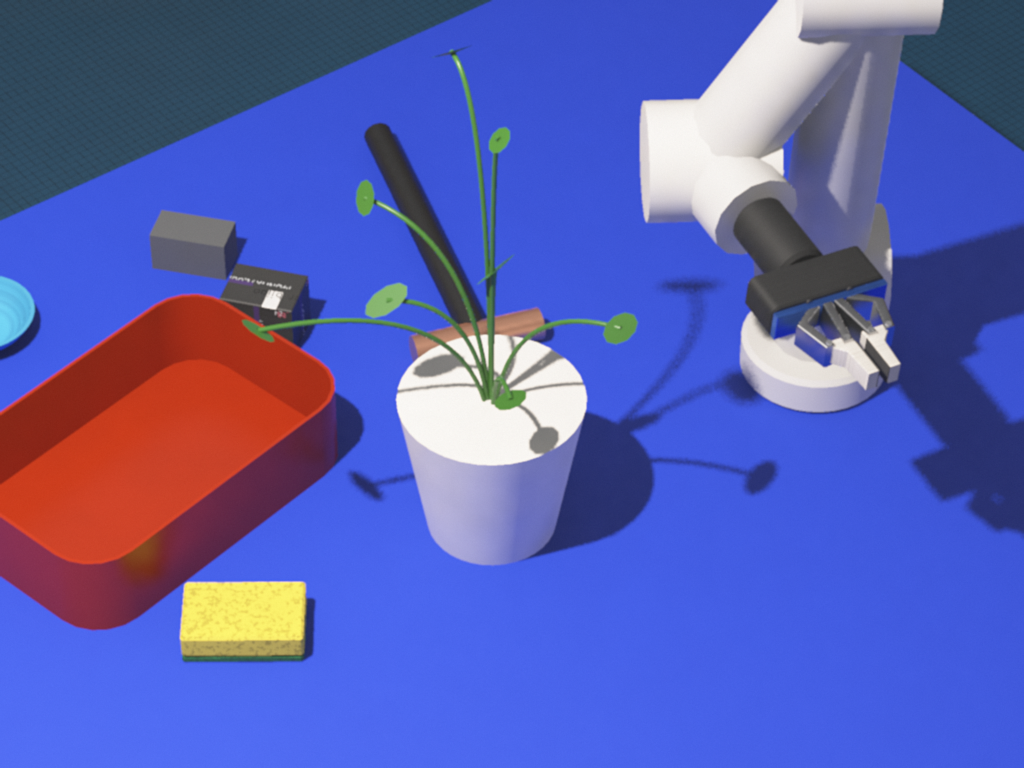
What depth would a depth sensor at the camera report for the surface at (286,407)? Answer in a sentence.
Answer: Its depth is about 2.77 m.
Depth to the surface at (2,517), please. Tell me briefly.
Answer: 2.58 m.
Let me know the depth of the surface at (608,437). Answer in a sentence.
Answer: That's 2.75 m.
